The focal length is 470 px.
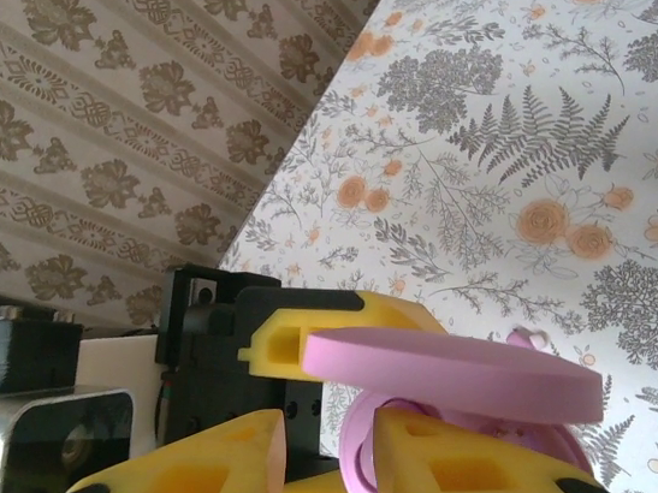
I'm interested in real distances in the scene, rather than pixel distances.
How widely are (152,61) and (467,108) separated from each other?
37.4 cm

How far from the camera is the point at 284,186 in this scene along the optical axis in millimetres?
621

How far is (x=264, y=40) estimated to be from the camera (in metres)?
0.636

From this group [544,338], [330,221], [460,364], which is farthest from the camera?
[330,221]

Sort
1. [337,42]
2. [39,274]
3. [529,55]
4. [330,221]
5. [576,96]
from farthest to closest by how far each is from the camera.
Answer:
[337,42]
[39,274]
[330,221]
[529,55]
[576,96]

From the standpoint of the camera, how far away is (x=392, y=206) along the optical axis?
1.628 feet

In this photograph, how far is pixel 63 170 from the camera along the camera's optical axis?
1.810 feet

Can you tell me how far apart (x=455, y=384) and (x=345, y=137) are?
1.729ft

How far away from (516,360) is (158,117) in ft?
1.965

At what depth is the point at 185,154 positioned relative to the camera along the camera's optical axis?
2.085ft

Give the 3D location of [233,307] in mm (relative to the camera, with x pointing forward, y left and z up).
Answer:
(142, 29, -18)

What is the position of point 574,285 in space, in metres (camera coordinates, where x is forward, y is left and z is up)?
(0.359, -0.188, -0.030)

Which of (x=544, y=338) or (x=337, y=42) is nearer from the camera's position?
(x=544, y=338)

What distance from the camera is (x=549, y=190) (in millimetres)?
397

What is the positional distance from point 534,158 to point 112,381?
0.388 m

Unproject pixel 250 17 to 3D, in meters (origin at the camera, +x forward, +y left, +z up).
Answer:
(0.612, 0.102, 0.299)

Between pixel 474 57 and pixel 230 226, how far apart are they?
1.365 ft

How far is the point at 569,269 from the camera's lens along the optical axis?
0.365 meters

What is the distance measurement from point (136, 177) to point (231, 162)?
0.135 meters

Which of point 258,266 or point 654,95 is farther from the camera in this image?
point 258,266

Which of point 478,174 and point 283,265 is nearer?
point 478,174

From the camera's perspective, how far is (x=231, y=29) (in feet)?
1.983

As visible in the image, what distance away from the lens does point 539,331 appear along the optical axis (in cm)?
36.4
